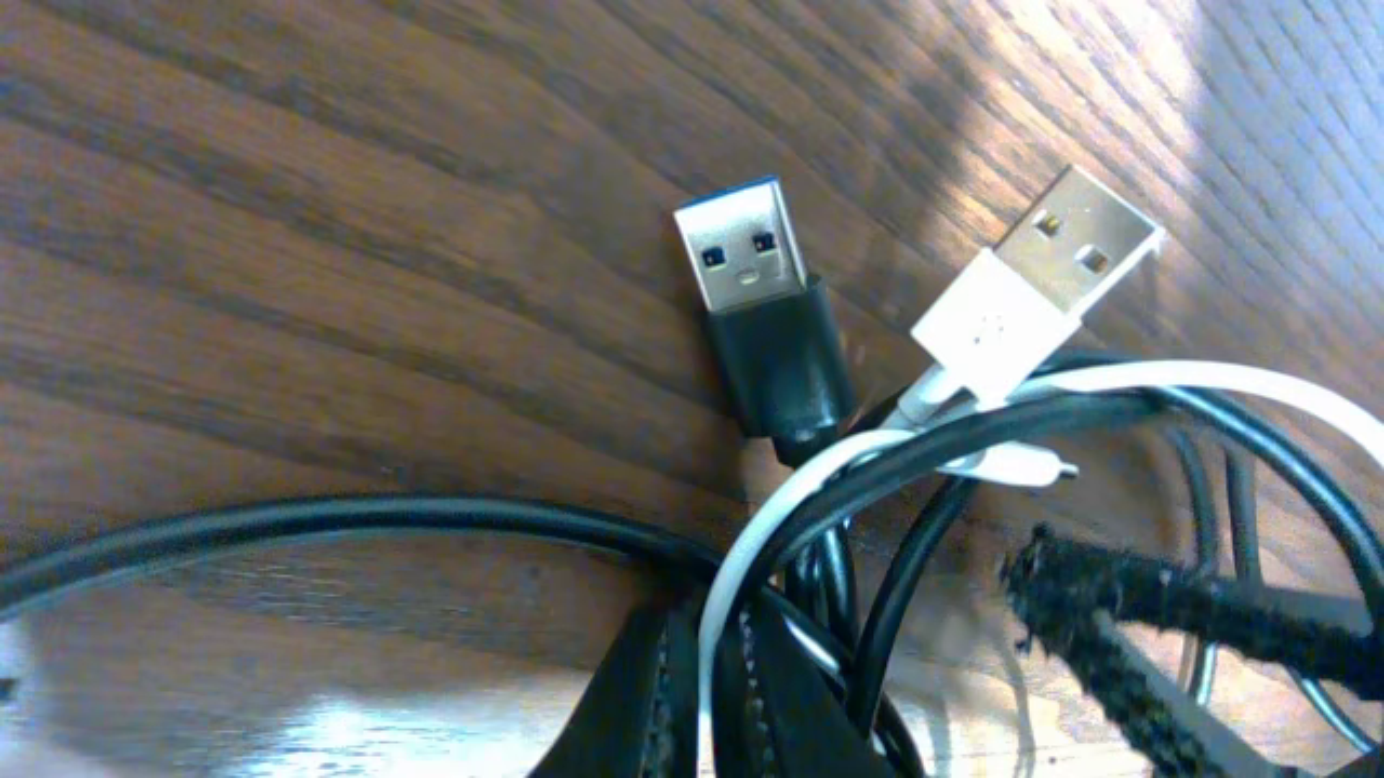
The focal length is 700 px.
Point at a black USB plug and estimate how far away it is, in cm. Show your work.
Pixel: (770, 323)
Edge pixels: (726, 190), (814, 453)
Apparent span = √((814 − 726)² + (453 − 190)²) = 277 px
Physical span ≈ 3.5 cm
Distance = focal length × physical span / apparent span = 700 × 3.5 / 277 = 8.8 cm
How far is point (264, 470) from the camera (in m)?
0.07
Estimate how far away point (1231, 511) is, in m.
0.17
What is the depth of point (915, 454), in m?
0.09
